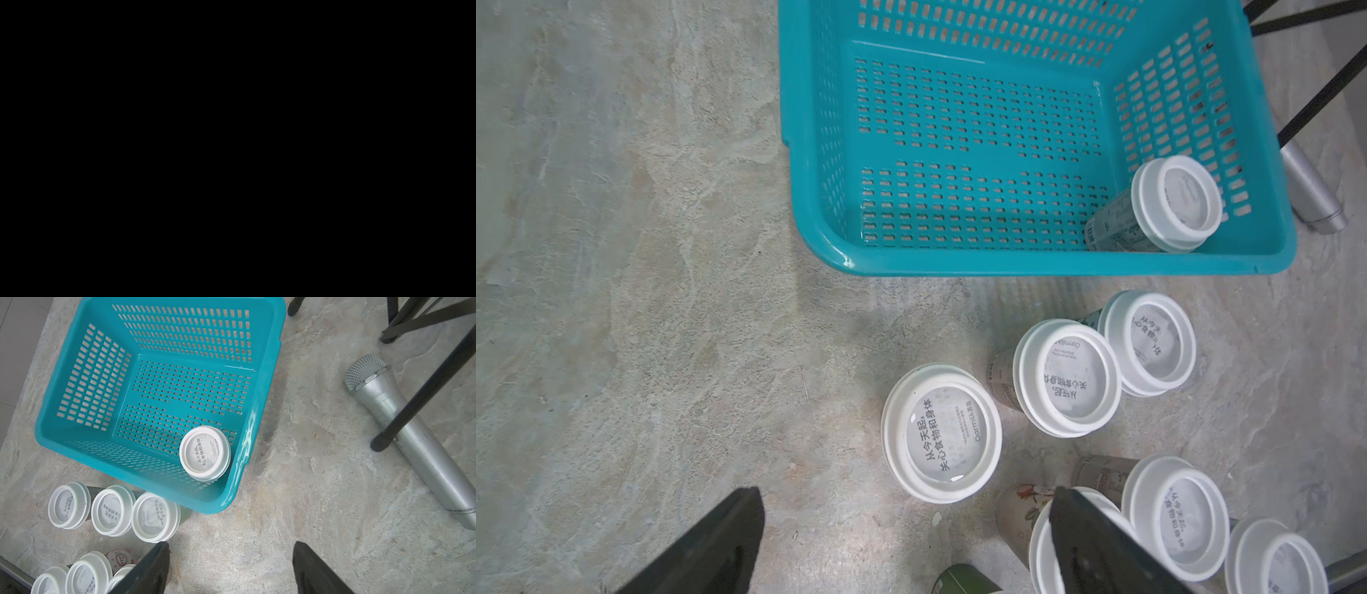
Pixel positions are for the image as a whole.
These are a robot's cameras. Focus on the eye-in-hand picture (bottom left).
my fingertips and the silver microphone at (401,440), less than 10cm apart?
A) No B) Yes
A)
